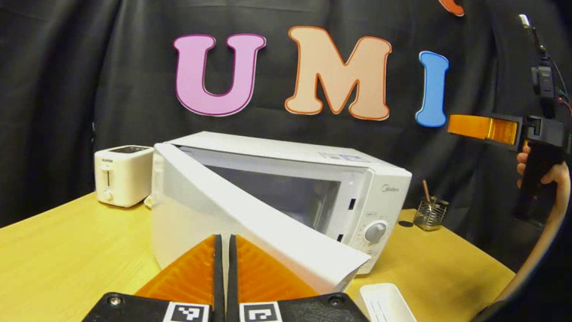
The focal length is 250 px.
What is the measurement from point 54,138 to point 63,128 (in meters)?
0.050

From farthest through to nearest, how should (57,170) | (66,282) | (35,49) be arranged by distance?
(57,170)
(35,49)
(66,282)

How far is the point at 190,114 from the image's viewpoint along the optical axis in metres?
0.690

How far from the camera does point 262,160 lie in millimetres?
337

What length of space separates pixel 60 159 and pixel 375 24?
3.798 ft

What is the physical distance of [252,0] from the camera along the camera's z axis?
0.626 meters

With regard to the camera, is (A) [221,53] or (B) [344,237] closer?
(B) [344,237]

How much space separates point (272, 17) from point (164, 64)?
0.403 m

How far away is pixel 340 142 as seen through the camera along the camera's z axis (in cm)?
71.2

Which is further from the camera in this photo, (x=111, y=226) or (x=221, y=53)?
(x=221, y=53)

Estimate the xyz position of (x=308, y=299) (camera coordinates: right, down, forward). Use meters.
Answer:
(0.013, 0.062, 0.082)

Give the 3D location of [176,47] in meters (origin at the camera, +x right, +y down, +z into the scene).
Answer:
(-0.343, -0.419, 0.646)

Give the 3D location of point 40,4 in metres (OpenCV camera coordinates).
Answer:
(-0.659, -0.494, 0.255)

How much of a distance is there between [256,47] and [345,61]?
27.5 cm

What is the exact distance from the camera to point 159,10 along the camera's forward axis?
0.624 meters

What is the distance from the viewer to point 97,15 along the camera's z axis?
507 mm

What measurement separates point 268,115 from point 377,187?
1.422ft

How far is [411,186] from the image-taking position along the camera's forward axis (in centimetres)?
78.0

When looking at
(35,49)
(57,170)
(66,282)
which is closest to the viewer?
(66,282)

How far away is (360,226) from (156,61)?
2.603 feet

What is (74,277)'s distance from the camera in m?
0.225

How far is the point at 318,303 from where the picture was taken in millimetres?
80

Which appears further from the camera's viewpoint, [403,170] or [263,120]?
[263,120]
